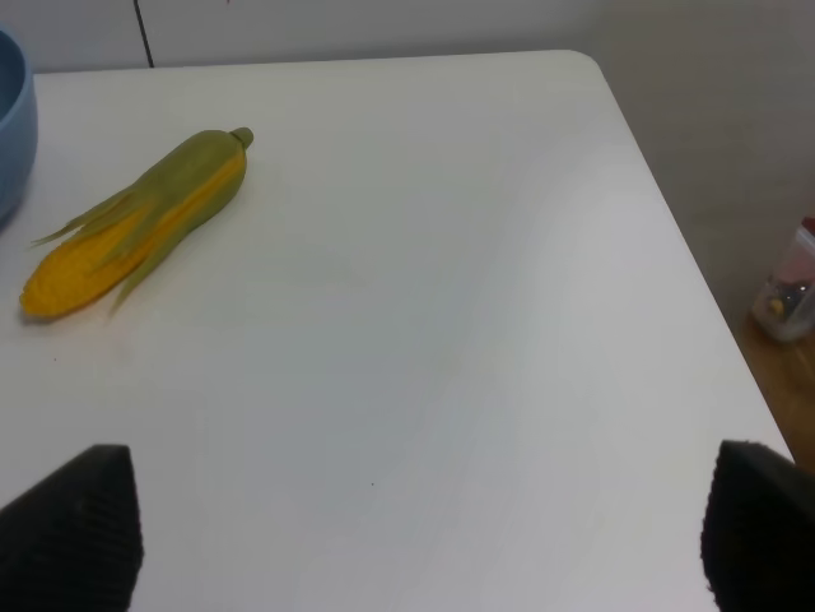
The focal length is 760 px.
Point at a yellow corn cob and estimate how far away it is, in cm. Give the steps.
Position in the image: (125, 236)
Edge pixels: (118, 194), (162, 259)
Apparent size = √((162 - 118)² + (259 - 194)²) = 78 px
Actual size ≈ 4.9 cm
Depth = focal length · actual size / apparent size = 760 · 4.9 / 78 = 47.7 cm
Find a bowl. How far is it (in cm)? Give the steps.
Position in the image: (23, 137)
Edge pixels: (19, 45), (19, 204)
Apparent size = 204 - 45 = 159 px
Actual size ≈ 10.2 cm
Depth = focal length · actual size / apparent size = 760 · 10.2 / 159 = 48.8 cm
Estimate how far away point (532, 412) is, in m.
0.445
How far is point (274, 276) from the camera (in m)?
0.515
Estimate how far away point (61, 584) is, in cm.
9.4
